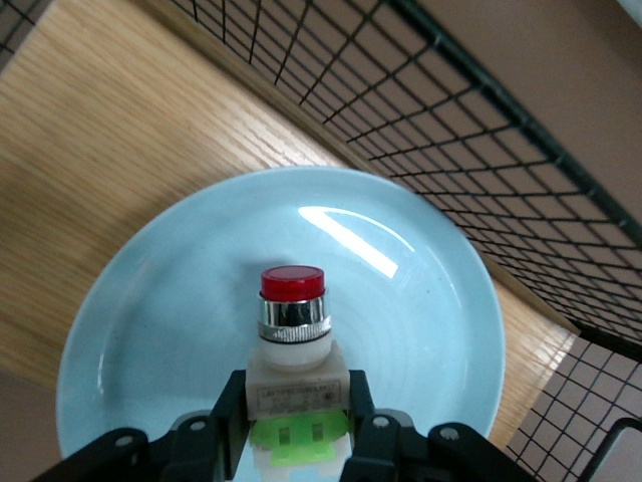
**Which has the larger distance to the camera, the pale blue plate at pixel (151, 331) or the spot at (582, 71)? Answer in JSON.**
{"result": "spot at (582, 71)"}

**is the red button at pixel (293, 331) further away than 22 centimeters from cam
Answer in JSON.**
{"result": false}

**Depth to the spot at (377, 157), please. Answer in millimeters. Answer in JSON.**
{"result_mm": 165}

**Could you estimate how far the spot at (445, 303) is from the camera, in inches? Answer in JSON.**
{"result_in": 7.3}

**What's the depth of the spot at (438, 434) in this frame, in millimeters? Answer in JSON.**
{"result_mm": 109}

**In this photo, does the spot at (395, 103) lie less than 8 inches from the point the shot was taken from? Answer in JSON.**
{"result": true}

